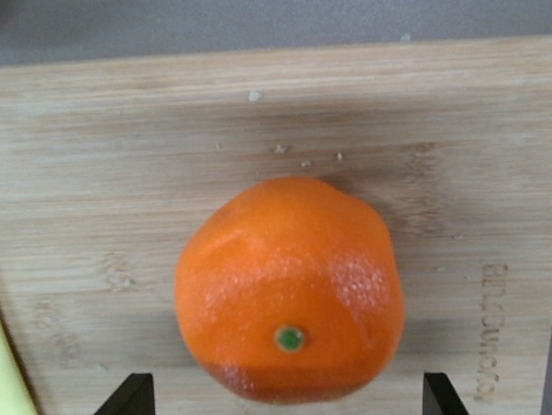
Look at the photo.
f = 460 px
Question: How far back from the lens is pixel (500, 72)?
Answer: about 15.1 cm

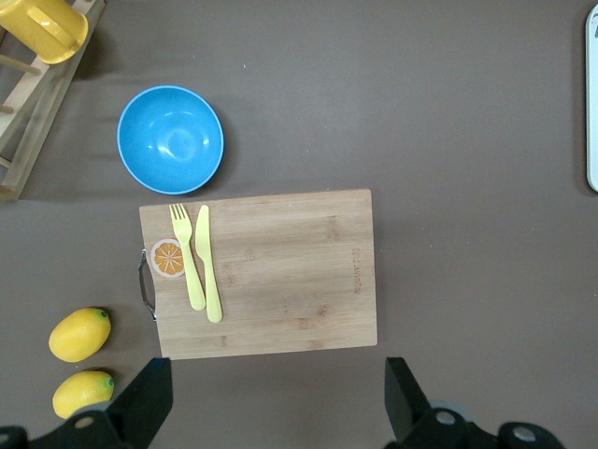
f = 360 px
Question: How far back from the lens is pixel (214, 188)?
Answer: about 52.2 cm

